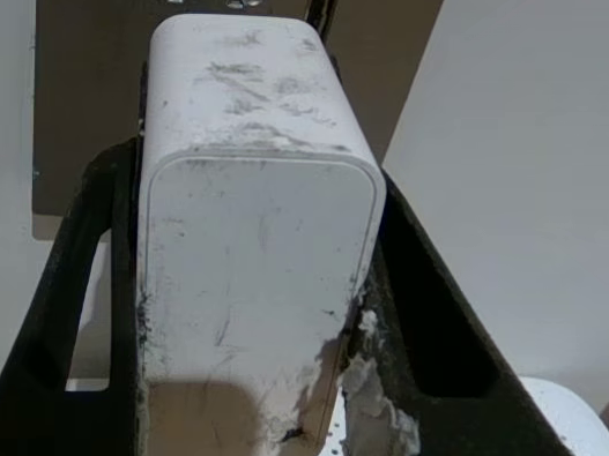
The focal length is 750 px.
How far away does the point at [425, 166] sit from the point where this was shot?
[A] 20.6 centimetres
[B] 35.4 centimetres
A
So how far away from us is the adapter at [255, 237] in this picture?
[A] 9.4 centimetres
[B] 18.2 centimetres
A
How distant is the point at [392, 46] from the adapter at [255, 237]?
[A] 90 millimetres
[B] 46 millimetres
A
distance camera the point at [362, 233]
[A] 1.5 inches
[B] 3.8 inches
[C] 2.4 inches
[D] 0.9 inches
B
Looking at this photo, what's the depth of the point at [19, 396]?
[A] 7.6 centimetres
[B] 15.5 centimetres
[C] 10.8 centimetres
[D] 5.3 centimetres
A
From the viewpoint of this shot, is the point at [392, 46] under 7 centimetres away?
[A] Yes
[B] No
B
